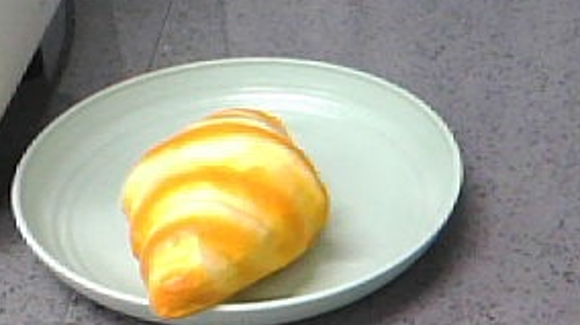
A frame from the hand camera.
What's the minimum gripper opening that fits around the bread? -> 7.7 cm
In this picture, how far from the camera is the bread? -> 37.1 cm
